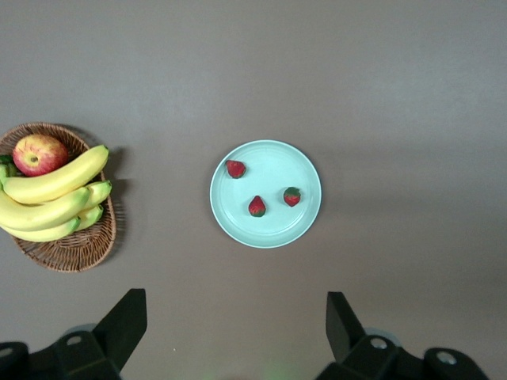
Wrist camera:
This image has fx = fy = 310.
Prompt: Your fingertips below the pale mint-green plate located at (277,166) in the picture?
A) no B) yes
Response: B

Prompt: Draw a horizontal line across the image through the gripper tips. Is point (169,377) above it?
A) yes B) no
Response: B

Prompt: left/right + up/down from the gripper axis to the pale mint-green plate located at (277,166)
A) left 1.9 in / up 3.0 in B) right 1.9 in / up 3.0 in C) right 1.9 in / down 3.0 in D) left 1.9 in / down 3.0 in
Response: B

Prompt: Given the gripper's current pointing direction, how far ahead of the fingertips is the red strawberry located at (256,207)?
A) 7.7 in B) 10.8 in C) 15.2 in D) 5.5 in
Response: C

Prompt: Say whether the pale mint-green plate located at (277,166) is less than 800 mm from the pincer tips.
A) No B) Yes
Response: B

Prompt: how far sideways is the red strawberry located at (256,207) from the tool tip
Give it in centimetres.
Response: Right 1.0 cm.

